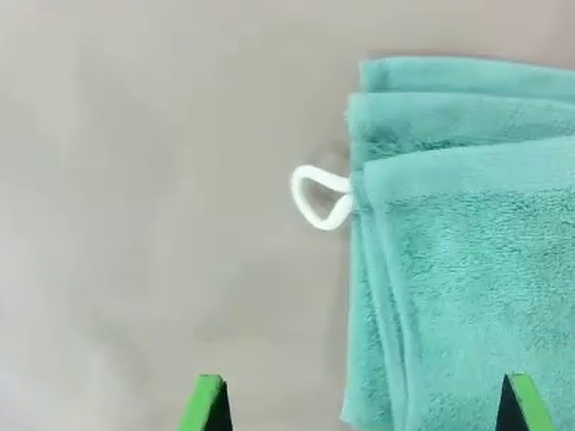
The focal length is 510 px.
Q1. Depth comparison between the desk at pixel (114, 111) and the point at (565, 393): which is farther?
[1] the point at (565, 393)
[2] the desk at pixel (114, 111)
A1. 2

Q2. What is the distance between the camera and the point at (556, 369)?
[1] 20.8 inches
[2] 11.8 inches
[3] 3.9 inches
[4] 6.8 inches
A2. 4

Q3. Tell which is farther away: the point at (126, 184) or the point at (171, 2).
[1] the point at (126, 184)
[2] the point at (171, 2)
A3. 1

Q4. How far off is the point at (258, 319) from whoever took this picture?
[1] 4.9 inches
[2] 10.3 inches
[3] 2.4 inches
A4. 2

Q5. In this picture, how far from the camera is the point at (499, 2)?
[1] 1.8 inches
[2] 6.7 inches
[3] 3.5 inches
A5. 2

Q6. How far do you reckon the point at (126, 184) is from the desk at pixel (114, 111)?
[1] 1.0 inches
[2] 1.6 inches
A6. 2

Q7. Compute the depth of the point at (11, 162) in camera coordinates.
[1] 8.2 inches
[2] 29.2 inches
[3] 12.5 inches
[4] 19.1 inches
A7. 3

